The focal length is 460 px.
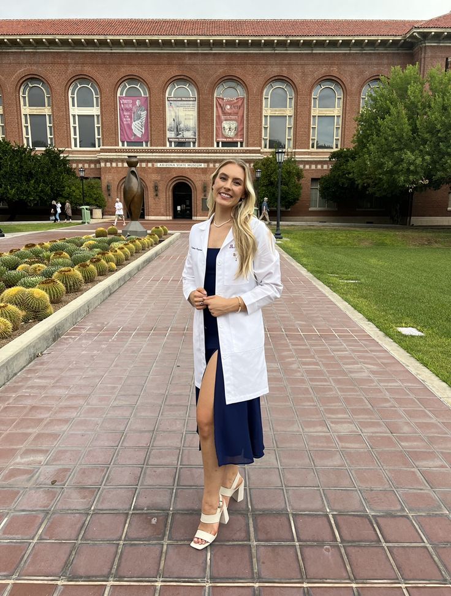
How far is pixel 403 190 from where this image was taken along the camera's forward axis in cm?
3250

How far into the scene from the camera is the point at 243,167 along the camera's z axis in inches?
97.6

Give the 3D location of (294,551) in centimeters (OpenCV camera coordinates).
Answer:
(36, 134, 243)

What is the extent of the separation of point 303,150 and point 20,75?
23.9m

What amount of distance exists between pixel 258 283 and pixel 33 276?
293 inches

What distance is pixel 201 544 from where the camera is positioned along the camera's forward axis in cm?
244

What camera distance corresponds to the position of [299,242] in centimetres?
2211

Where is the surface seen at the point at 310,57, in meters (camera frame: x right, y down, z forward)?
(6.85, -19.40, 37.12)

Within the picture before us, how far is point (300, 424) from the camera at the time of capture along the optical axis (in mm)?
3820

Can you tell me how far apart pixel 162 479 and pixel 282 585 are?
3.65 feet

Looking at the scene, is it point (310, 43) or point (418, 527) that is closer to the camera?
point (418, 527)

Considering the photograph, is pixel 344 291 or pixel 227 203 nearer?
pixel 227 203

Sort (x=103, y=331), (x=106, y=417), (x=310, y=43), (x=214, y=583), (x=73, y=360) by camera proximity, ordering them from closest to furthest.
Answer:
(x=214, y=583)
(x=106, y=417)
(x=73, y=360)
(x=103, y=331)
(x=310, y=43)

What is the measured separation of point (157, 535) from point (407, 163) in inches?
929

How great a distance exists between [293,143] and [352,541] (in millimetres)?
39325

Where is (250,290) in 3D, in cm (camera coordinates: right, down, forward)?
(14, -4, 247)

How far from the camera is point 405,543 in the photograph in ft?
8.14

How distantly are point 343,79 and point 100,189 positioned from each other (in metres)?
21.7

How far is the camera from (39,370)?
5012mm

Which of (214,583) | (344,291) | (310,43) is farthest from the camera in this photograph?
(310,43)

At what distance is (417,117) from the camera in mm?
23469

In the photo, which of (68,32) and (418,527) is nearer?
(418,527)

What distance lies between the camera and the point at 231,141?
3869 cm
